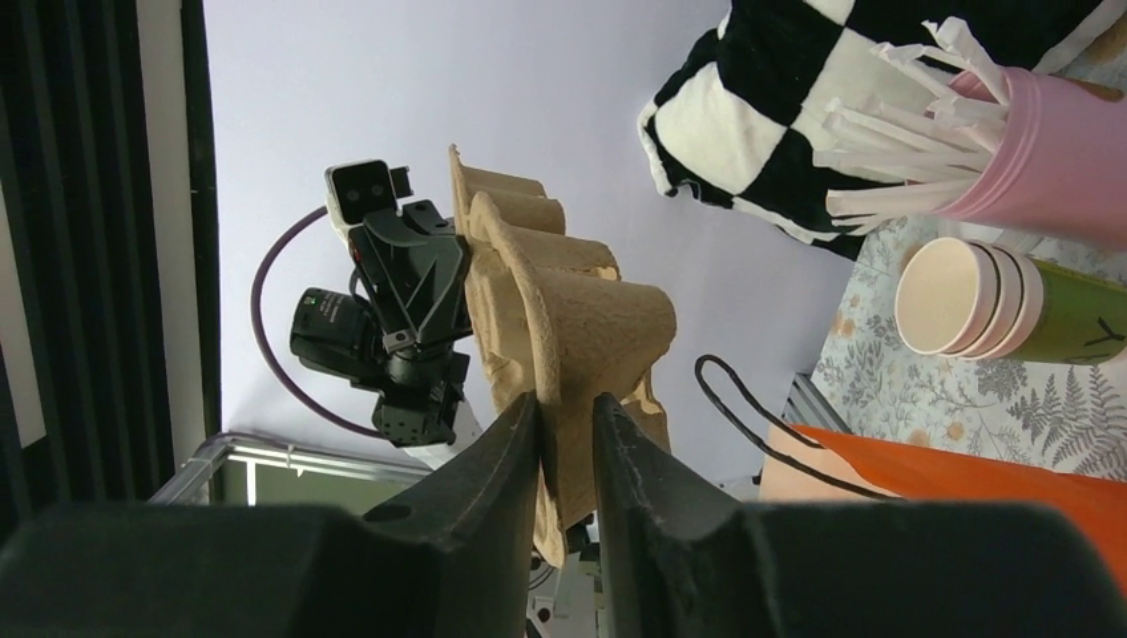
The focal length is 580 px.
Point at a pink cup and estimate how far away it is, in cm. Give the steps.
Location: (1050, 186)
Endpoints: (1031, 230), (1059, 79)
Span in the image = √((1059 - 1031)² + (230 - 79)²) = 154 px
True span ≈ 10.3 cm
Depth = focal length × true span / span in the image = 580 × 10.3 / 154 = 38.8 cm
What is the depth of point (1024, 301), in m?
0.386
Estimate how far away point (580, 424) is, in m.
0.146
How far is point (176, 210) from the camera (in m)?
2.351
